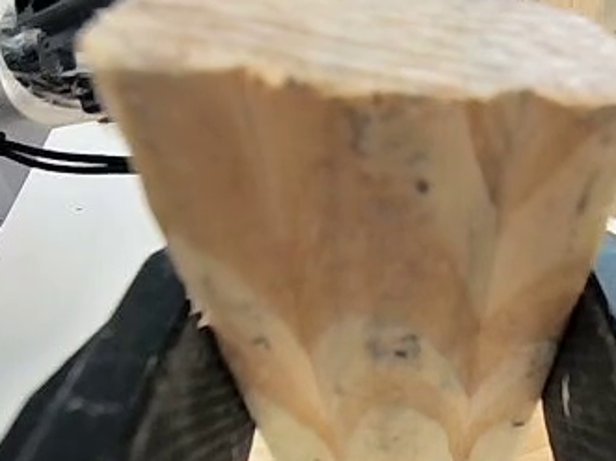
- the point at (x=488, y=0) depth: 6.4 centimetres
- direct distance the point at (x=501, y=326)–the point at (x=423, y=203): 2.0 centimetres
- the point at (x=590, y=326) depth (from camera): 6.2 centimetres
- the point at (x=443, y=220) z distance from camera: 5.5 centimetres
